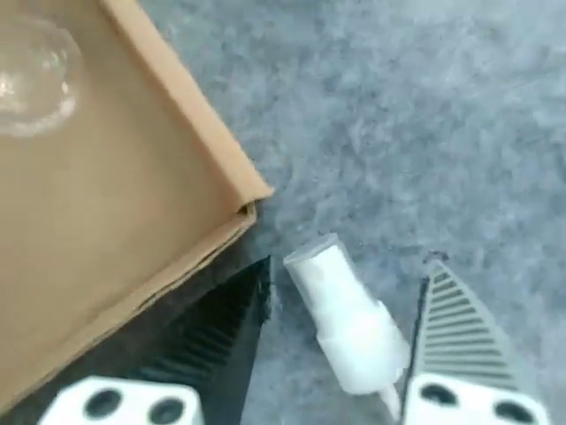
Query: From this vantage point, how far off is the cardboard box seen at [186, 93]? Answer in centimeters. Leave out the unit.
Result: 8.4
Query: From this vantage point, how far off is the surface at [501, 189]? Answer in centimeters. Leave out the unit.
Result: 12.8
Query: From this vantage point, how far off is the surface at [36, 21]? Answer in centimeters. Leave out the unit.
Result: 12.3
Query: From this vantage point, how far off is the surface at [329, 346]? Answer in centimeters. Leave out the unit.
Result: 11.3
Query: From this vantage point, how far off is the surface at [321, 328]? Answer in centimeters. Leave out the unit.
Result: 11.4
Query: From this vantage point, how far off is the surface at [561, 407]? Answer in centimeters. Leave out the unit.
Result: 13.1
